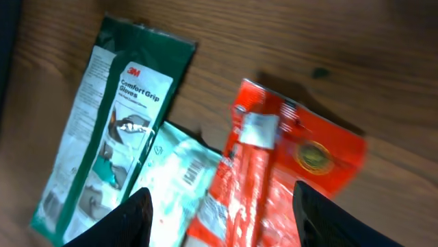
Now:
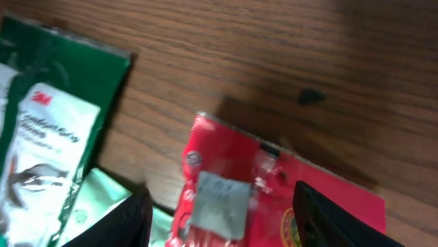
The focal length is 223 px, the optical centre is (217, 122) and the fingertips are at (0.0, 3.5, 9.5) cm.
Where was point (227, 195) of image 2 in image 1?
[264, 123]
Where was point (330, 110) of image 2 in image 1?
[334, 83]
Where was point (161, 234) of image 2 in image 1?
[212, 163]
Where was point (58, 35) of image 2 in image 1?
[144, 29]
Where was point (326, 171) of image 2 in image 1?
[328, 121]
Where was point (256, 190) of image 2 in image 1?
[280, 129]
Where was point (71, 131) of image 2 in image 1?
[153, 93]
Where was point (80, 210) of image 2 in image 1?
[157, 146]
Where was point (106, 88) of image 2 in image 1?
[177, 65]
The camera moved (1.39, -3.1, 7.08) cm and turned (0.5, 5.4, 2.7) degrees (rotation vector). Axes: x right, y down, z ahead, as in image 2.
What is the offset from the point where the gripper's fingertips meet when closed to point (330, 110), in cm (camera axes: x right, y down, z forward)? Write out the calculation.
In image 1: (334, 83)
Lens distortion: small
Without the rotation = (334, 83) rotated by (-0.5, -5.4, -2.7) degrees = (306, 82)
Shift in y = 82 − 110 = -28 px
Pixels from centre = 82 − 122 = -40 px
Depth = (focal length × move down − pixels from centre × move ahead) ÷ shift = (223 × (-3.1) − (-40) × 7.08) ÷ (-28) = (-691.3 − (-283.2)) ÷ (-28) = -408.1 ÷ (-28) = 14.6 cm
Right of the camera = (x − centre x) × depth ÷ focal length = (330 − 217) × 14.6 ÷ 223 = 7.4 cm
Down from the camera = (y − centre y) × depth ÷ focal length = (110 − 122) × 14.6 ÷ 223 = -0.8 cm
Offset = (right, down, depth) − fingertips = (7.4, -0.8, 14.6) − (0.0, 3.5, 9.5) = (7.4, -4.3, 5.1) cm
Would closing now pinch that exact spot? no
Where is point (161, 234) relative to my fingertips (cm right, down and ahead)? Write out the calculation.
In image 1: (212, 163)
Lens distortion: small
Without the rotation = (212, 163) rotated by (-0.5, -5.4, -2.7) degrees = (193, 166)
Shift in y = 166 − 234 = -68 px
Pixels from centre = 166 − 122 = 44 px
Depth = (focal length × move down − pixels from centre × move ahead) ÷ shift = (223 × (-3.1) − 44 × 7.08) ÷ (-68) = (-691.3 − 311.52) ÷ (-68) = -1002.82 ÷ (-68) = 14.7 cm
Right of the camera = (x − centre x) × depth ÷ focal length = (161 − 217) × 14.7 ÷ 223 = -3.7 cm
Down from the camera = (y − centre y) × depth ÷ focal length = (234 − 122) × 14.7 ÷ 223 = 7.4 cm
Offset = (right, down, depth) − fingertips = (-3.7, 7.4, 14.7) − (0.0, 3.5, 9.5) = (-3.7, 3.9, 5.2) cm
Would closing now pinch that exact spot? no
